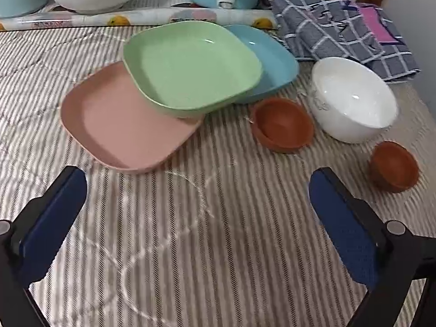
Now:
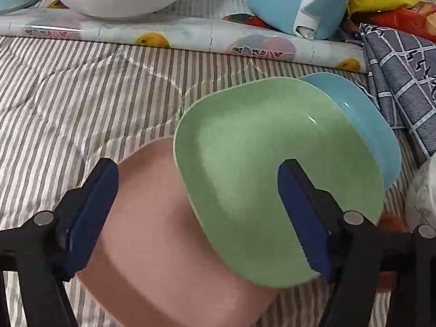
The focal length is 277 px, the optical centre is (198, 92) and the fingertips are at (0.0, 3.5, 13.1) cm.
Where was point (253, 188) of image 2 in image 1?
[173, 77]
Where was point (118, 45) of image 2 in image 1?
[97, 27]
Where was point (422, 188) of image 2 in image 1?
[314, 86]
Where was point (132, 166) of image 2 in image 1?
[102, 80]
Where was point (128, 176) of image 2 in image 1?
[100, 85]
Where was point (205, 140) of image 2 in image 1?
[143, 56]
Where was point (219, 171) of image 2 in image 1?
[154, 71]
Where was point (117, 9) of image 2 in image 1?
[94, 4]
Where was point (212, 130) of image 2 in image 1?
[148, 51]
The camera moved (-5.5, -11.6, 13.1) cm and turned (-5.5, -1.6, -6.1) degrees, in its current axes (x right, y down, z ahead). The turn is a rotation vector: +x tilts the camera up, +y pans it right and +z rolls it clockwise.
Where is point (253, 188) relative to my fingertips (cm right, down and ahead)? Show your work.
Same point in image 1: (173, 77)
Lens distortion: small
Corrected for the turn = (173, 77) rotated by (5.5, 1.6, 6.1) degrees = (184, 48)
Parallax in y = 48 - 188 = -140 px
Pixels from centre = 48 - 92 = -44 px
Depth = (focal length · move down - pixels from centre · move ahead) / parallax = (277 · (-11.6) - (-44) · 13.1) / (-140) = (-3213.2 - (-576.4)) / (-140) = -2636.8 / (-140) = 18.8 cm
Right of the camera ≈ 4.0 cm
Down from the camera ≈ 6.9 cm
Offset = (right, down, depth) - fingertips = (4.0, 6.9, 18.8) - (0.0, 3.5, 13.1) = (4.0, 3.4, 5.7) cm
Between the fingers? no
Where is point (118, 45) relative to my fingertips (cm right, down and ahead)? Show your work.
Same point in image 1: (97, 27)
Lens distortion: too large to triangulate
Depth ≈ 30.5 cm
Right of the camera ≈ -9.2 cm
Down from the camera ≈ -5.4 cm
Offset = (right, down, depth) - fingertips = (-9.2, -5.4, 30.5) - (0.0, 3.5, 13.1) = (-9.2, -8.9, 17.4) cm
Between the fingers? no
